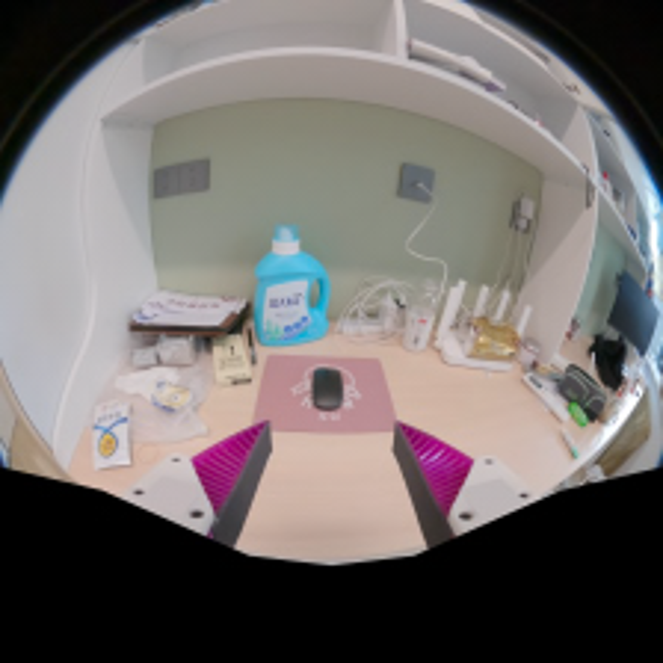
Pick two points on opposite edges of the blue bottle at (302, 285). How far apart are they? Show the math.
Real size ≈ 16.7 cm
Edges: (258, 285), (330, 285)
Size in the image = 330 - 258 = 72 px
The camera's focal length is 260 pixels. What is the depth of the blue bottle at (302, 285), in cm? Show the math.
Depth = focal length × real size / size in the image = 260 × 16.7 / 72 = 60.3 cm
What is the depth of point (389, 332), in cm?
67.5
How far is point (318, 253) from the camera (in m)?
0.632
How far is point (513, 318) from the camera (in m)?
0.739
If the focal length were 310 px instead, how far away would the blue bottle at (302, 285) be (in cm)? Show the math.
Depth = focal length × real size / size in the image = 310 × 16.7 / 72 = 71.9 cm
